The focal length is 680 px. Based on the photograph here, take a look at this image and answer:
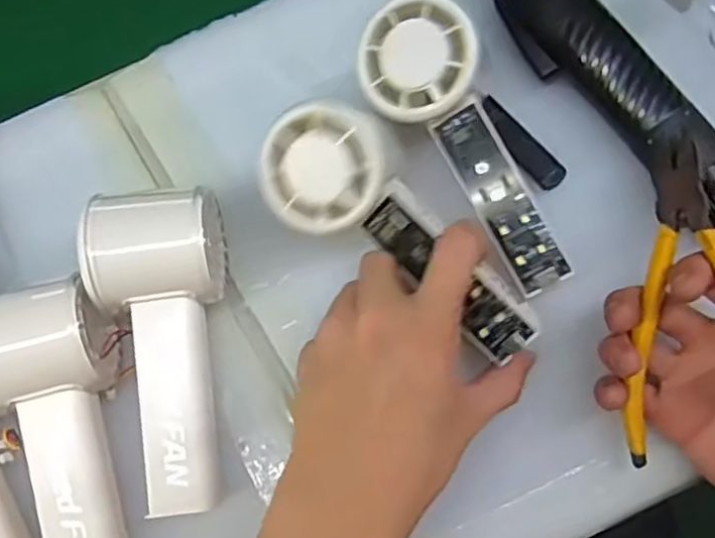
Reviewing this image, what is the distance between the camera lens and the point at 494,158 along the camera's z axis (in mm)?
324

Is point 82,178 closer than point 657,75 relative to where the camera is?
No

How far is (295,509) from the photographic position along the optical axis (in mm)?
255

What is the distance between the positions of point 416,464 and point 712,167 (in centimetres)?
20.0

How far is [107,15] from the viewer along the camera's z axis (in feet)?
3.511

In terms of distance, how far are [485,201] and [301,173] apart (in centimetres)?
8.9

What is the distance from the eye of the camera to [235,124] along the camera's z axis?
371 mm

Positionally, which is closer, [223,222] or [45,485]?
[45,485]

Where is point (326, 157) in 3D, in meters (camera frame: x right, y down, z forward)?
(-0.014, -0.048, 0.298)

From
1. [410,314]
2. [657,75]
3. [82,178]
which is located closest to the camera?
[410,314]

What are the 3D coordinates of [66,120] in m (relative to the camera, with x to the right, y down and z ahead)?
(-0.163, -0.083, 0.380)

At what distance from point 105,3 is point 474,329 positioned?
3.177 feet

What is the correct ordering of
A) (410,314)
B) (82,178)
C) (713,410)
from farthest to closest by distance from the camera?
1. (82,178)
2. (713,410)
3. (410,314)

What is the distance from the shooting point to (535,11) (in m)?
0.353

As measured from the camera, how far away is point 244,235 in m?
0.356

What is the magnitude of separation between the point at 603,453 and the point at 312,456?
0.154 meters

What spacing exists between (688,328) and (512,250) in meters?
0.087

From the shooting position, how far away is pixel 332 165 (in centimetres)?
29.8

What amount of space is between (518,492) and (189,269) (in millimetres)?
189

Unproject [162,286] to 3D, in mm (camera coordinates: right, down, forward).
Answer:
(-89, 8, 308)

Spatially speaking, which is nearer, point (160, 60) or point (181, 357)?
point (181, 357)

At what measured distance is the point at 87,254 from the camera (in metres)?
0.296

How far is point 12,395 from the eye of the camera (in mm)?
297
